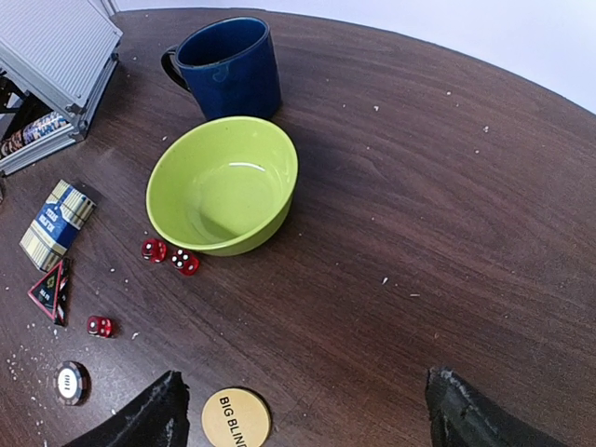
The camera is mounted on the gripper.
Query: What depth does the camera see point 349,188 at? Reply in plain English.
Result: The camera is 253 mm from point 349,188.
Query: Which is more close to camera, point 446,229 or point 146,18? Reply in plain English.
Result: Point 446,229.
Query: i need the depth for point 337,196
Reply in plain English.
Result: Roughly 251 mm from the viewpoint.
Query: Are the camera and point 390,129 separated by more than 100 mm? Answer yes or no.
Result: Yes.
